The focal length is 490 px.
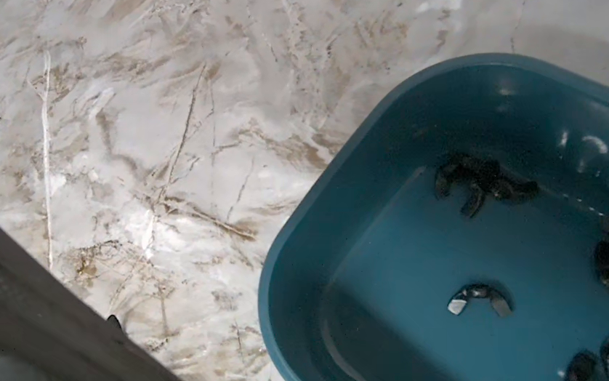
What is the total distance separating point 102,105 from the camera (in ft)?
1.279

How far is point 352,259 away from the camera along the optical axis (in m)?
0.283

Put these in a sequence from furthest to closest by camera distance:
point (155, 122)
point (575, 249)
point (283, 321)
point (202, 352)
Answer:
1. point (155, 122)
2. point (202, 352)
3. point (575, 249)
4. point (283, 321)

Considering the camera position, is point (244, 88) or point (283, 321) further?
point (244, 88)

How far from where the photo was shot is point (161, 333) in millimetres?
304

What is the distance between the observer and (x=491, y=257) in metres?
0.268

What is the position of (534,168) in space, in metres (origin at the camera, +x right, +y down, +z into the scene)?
(0.110, -0.008, 0.276)

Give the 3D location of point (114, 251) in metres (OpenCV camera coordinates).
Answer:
(-0.139, 0.041, 0.336)

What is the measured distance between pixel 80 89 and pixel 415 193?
29.0 centimetres

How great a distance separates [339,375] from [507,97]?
5.78 inches

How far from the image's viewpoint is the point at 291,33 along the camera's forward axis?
0.358 metres

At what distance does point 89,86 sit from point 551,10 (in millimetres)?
325

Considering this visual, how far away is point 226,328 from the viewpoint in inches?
11.58

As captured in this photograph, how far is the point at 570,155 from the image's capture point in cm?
25.6

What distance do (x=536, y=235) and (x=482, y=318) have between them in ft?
0.151

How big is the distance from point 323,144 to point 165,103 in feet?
0.434

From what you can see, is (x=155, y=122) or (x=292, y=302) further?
(x=155, y=122)

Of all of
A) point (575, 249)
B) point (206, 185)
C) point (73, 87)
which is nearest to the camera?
point (575, 249)

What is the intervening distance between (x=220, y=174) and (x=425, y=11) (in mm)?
156

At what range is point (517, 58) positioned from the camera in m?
0.235

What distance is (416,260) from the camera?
27.6 centimetres

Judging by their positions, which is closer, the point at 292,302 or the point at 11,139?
the point at 292,302

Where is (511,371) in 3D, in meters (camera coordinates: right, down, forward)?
(0.094, 0.081, 0.247)
